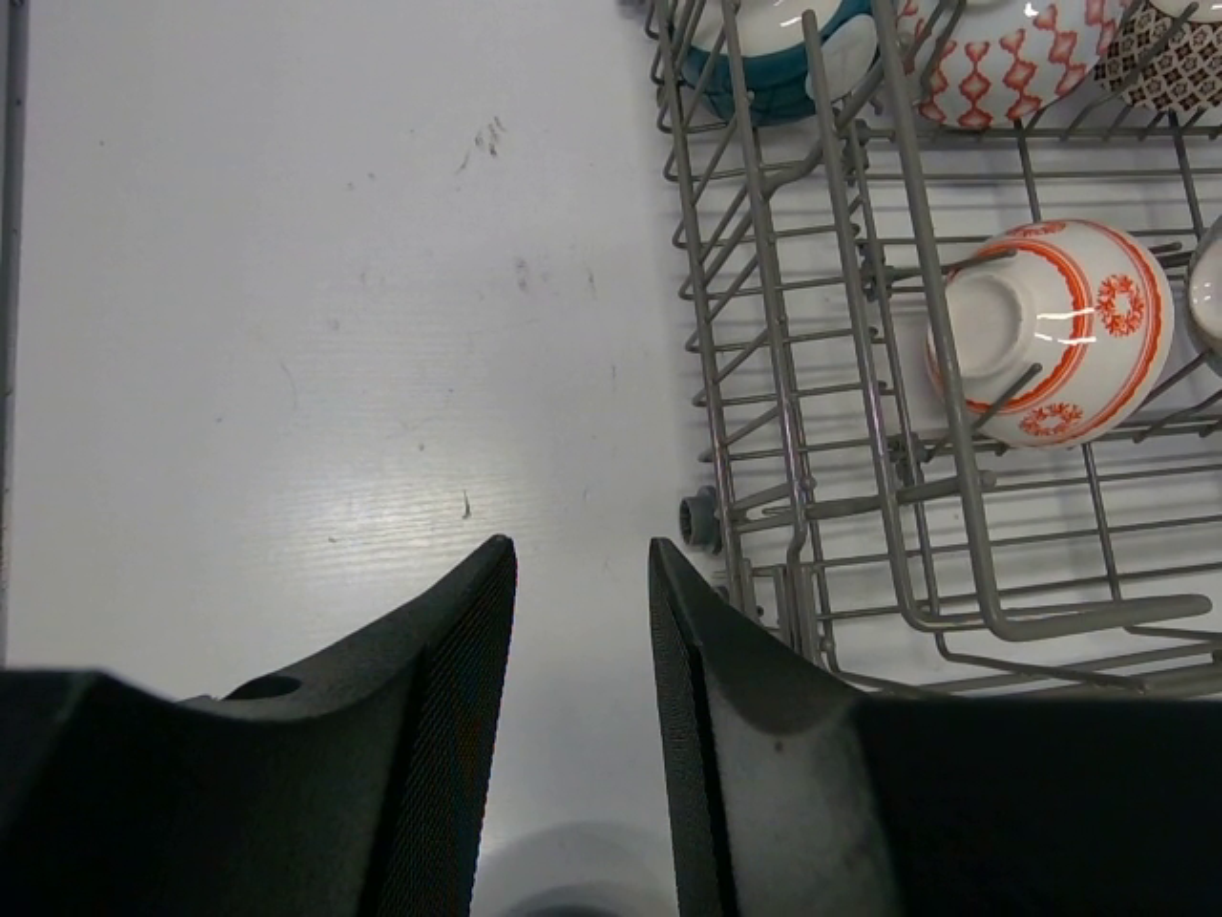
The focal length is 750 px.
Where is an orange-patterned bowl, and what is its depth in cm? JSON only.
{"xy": [1075, 304], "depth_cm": 32.2}
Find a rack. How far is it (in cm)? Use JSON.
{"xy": [898, 543], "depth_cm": 21.5}
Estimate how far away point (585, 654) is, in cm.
38.8
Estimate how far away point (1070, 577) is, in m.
0.431
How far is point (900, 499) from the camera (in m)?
0.215
